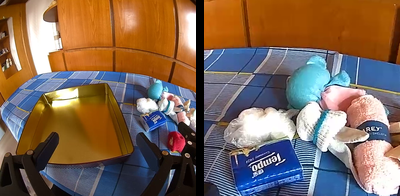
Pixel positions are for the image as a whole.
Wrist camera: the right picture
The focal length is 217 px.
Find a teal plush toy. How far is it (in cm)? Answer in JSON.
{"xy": [309, 82], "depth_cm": 29.8}
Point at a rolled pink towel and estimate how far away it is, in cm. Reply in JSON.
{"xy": [375, 158], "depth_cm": 21.0}
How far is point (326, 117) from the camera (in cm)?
24.2
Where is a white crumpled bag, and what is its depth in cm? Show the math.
Pixel: (259, 124)
Edge pixels: (224, 132), (292, 120)
Apparent size = √((292 − 224)² + (132 − 120)²) = 69 px
Physical size ≈ 8.5 cm
Distance from the camera = focal length × physical size ÷ apparent size = 217 × 8.5 ÷ 69 = 26.7 cm
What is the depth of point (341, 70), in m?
0.427
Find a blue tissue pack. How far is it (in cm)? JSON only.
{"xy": [266, 168], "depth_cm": 21.7}
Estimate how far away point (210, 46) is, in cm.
58.0
